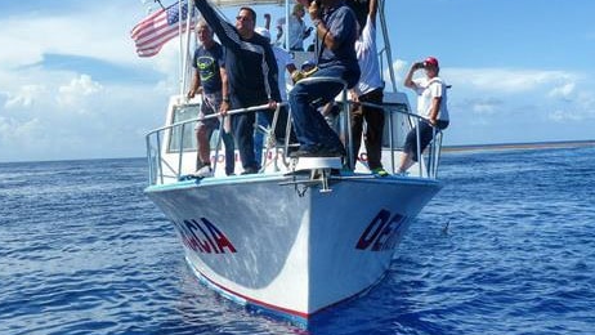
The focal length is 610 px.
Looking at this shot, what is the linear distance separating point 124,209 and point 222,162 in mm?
20149

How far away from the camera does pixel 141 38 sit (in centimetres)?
1409

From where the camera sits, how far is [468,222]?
21.0 m

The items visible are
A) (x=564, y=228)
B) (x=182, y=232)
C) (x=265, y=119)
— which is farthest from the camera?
(x=564, y=228)

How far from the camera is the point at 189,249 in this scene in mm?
11103

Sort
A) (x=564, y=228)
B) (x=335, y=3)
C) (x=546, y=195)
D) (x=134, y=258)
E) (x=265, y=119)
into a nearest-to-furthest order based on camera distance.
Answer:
(x=335, y=3) < (x=265, y=119) < (x=134, y=258) < (x=564, y=228) < (x=546, y=195)

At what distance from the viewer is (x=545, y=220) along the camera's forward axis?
20.4 meters

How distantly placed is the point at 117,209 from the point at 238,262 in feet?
70.1

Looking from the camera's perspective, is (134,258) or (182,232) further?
(134,258)

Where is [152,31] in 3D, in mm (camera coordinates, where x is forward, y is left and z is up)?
(13996, 3402, 3189)

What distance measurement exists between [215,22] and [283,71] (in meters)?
2.66

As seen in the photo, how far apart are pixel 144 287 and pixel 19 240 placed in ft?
30.8

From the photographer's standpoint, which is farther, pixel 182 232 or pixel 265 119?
pixel 182 232

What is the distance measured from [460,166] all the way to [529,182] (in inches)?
1072

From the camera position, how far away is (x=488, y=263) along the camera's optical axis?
44.6 ft

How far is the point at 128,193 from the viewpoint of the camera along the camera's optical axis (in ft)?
130

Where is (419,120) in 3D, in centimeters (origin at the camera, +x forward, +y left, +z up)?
(889, -176, 69)

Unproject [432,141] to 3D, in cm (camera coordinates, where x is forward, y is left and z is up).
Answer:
(998, -217, 44)

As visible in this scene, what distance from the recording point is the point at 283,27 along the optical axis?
1321 centimetres

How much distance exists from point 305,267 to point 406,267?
603 cm

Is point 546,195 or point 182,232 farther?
point 546,195

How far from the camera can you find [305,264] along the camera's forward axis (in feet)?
25.8

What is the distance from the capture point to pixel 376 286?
10925 mm
